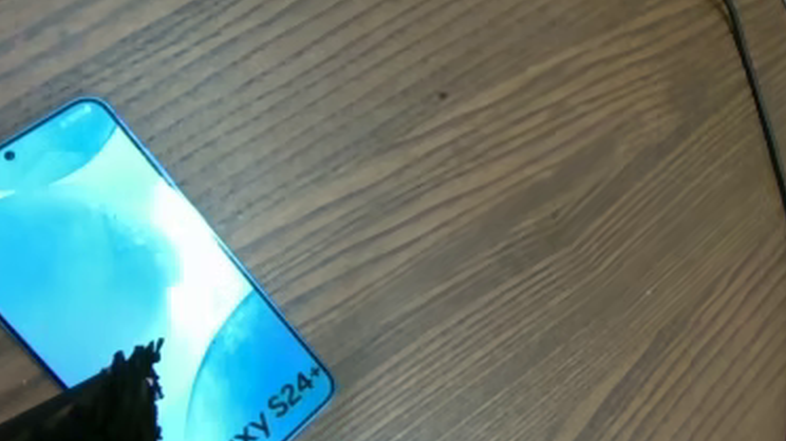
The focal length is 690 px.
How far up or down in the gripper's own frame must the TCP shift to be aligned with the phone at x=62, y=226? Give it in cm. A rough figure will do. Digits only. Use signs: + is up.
-6
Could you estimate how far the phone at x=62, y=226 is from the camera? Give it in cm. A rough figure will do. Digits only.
25
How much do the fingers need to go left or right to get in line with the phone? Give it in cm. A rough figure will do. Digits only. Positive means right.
-16
